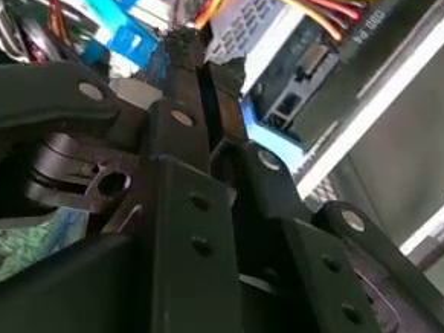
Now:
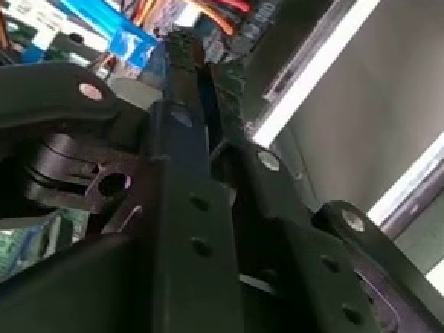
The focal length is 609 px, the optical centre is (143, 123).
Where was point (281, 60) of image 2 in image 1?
[378, 62]
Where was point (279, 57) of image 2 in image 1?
[377, 60]
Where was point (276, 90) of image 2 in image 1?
[369, 90]
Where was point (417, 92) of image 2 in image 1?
out of view
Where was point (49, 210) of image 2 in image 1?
on the gripper
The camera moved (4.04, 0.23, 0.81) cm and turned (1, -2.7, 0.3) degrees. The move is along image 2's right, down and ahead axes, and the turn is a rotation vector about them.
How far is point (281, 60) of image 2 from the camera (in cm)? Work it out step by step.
Same point in image 1: (378, 62)
Lens distortion: small
Without the rotation = (378, 62) rotated by (-1, 2.7, -0.3) degrees = (411, 70)
Parallax in x = 411 - 281 = 130 px
Pixels from centre = 411 - 143 = 268 px
Depth = (focal length × move right - pixels from centre × move ahead) / parallax = (609 × 4.04 - 268 × 0.81) / 130 = (2460.36 - 217.08) / 130 = 2243.28 / 130 = 17.3 cm
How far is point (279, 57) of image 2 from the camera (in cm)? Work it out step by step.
Same point in image 1: (377, 60)
Lens distortion: small
Without the rotation = (377, 60) rotated by (-1, 2.7, -0.3) degrees = (410, 68)
Parallax in x = 410 - 279 = 131 px
Pixels from centre = 410 - 143 = 267 px
Depth = (focal length × move right - pixels from centre × move ahead) / parallax = (609 × 4.04 - 267 × 0.81) / 131 = (2460.36 - 216.27) / 131 = 2244.09 / 131 = 17.1 cm
